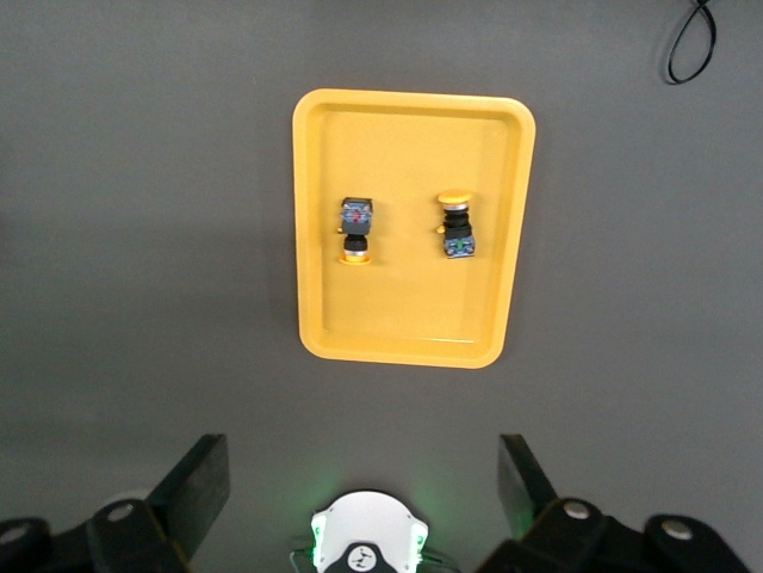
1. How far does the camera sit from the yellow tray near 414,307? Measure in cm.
The yellow tray near 414,307 sits about 61.2cm away.
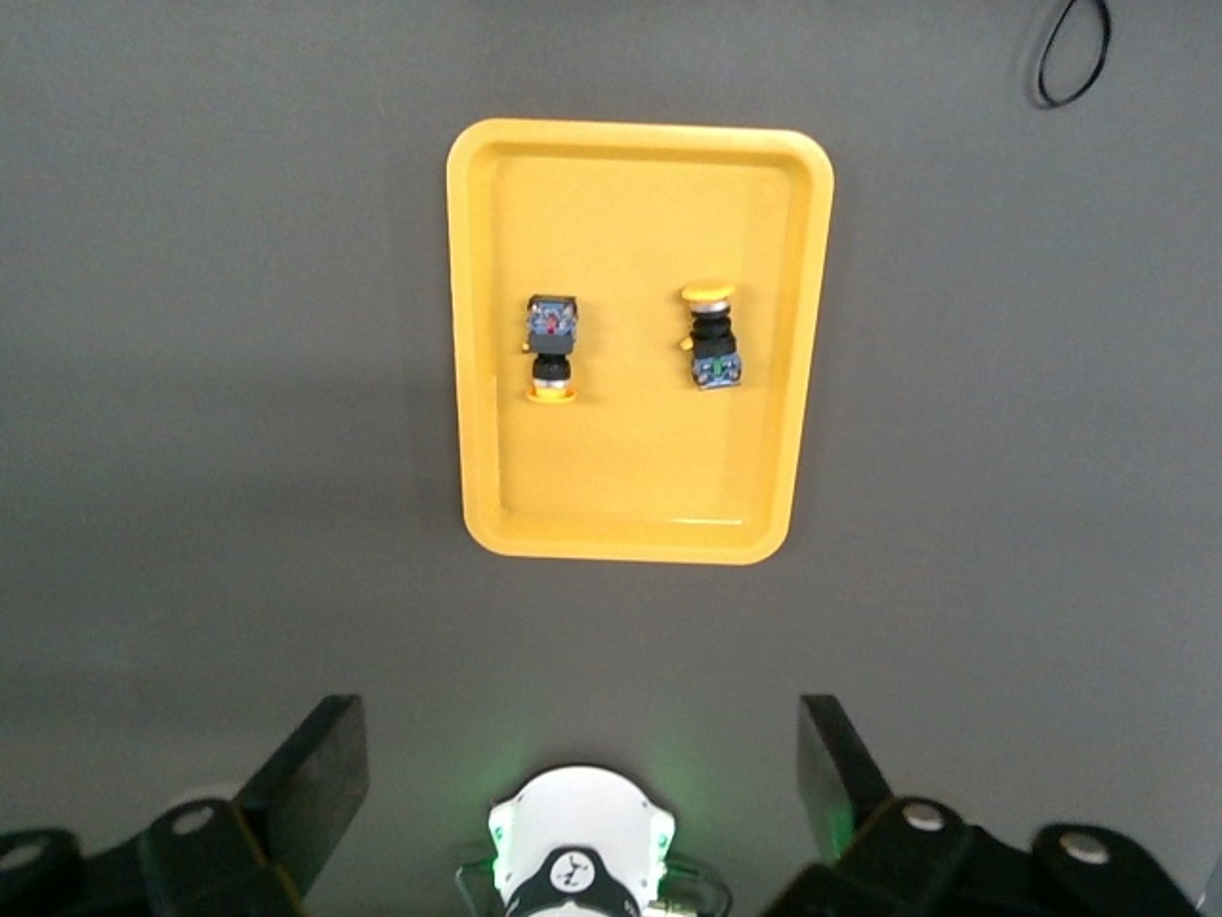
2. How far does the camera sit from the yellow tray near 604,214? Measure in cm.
The yellow tray near 604,214 sits about 53.8cm away.
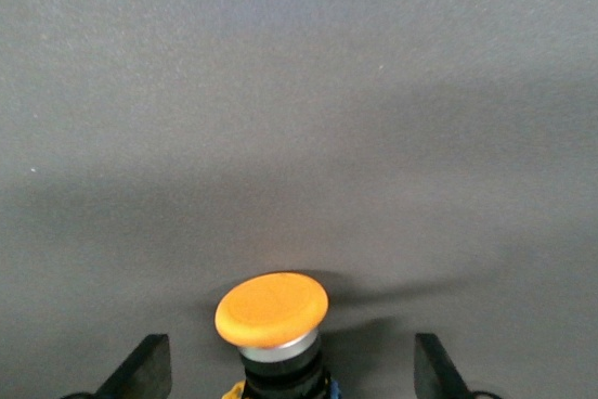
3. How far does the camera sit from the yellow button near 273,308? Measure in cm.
The yellow button near 273,308 sits about 14.6cm away.
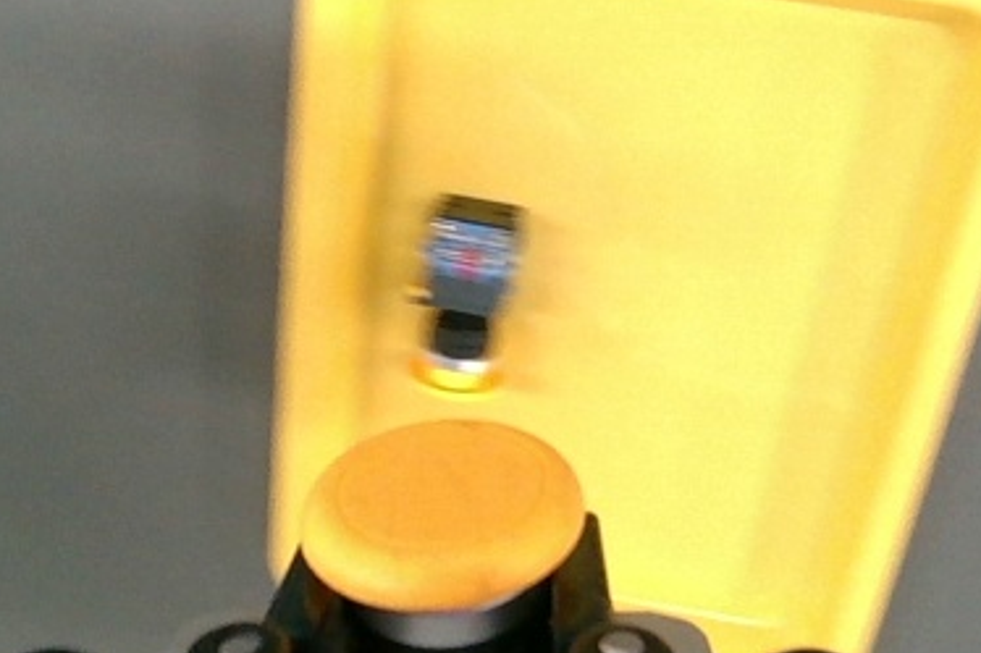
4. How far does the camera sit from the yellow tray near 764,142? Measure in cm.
The yellow tray near 764,142 sits about 39.8cm away.
